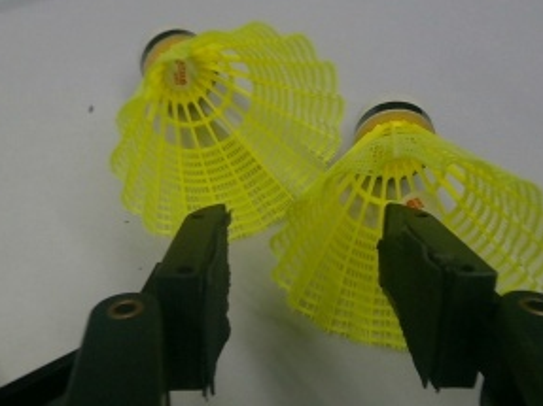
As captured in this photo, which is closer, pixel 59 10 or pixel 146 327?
pixel 146 327

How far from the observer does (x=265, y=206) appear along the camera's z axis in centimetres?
13.4

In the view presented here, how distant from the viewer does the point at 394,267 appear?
0.285ft

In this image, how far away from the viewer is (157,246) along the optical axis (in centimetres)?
12.7

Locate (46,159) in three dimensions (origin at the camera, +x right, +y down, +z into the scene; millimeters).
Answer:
(-77, -15, 141)

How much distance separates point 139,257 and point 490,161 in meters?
0.132

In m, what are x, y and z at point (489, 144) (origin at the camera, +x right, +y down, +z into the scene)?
(0.085, -0.023, 0.161)

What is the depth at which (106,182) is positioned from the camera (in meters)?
0.138

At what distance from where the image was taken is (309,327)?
11.7 centimetres

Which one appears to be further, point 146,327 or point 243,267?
point 243,267

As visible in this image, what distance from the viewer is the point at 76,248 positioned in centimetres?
12.4

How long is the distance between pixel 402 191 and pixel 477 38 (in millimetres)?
109

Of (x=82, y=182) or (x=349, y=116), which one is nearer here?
(x=82, y=182)

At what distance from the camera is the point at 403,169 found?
0.138m

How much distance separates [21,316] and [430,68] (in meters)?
0.181

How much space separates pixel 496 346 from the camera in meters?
0.062

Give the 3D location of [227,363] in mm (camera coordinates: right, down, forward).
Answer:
(-12, 43, 110)

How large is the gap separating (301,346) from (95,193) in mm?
82

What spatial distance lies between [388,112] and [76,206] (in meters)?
0.104

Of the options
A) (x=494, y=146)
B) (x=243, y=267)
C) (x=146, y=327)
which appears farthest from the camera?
(x=494, y=146)

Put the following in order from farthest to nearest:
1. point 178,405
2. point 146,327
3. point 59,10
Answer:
1. point 59,10
2. point 178,405
3. point 146,327

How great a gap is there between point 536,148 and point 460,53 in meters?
0.057

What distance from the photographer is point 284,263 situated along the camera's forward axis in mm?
124
